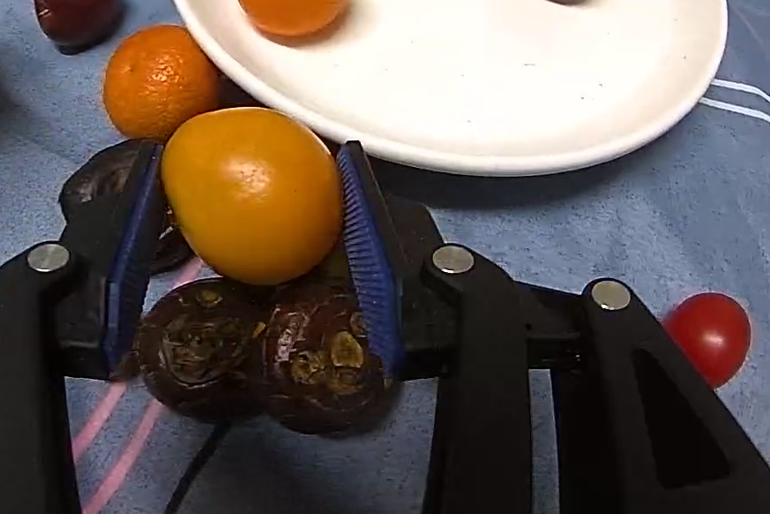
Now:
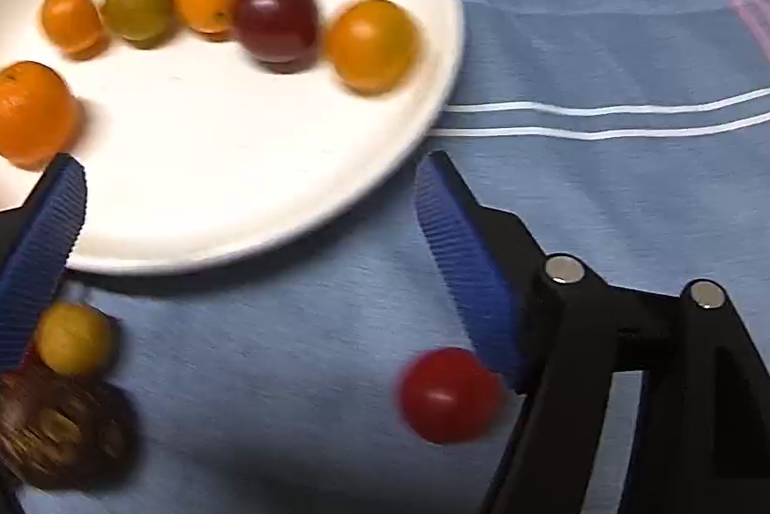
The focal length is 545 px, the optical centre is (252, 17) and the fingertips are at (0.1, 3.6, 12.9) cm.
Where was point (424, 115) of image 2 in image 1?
[706, 78]
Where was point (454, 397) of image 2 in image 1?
[724, 341]
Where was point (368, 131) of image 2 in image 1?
[642, 79]
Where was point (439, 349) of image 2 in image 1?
[714, 295]
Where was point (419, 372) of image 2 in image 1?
[698, 312]
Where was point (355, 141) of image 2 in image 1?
[630, 87]
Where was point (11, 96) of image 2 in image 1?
out of view
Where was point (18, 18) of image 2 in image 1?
out of view
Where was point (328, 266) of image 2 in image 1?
[601, 202]
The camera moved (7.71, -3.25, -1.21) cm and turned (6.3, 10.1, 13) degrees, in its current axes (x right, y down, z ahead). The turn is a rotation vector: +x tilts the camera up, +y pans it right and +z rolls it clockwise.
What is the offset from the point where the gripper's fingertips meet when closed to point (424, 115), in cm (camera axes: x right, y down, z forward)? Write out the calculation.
Match in image 1: (706, 78)
Lens distortion: too large to triangulate
Estimated depth ≈ 17.7 cm
Right of the camera ≈ 5.8 cm
Down from the camera ≈ 3.3 cm
Offset = (right, down, depth) - fingertips = (5.8, 3.3, 17.7) - (0.1, 3.6, 12.9) = (5.7, -0.3, 4.8) cm
Is that point where the fingertips would close? no
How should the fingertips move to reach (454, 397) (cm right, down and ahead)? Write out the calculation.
Match in image 1: (724, 341)
Lens distortion: too large to triangulate
Estimated depth ≈ 11.0 cm
Right of the camera ≈ 5.3 cm
Down from the camera ≈ 10.0 cm
Offset = (right, down, depth) - fingertips = (5.3, 10.0, 11.0) - (0.1, 3.6, 12.9) = (5.2, 6.4, -1.9) cm
Is that point where the fingertips would close? no
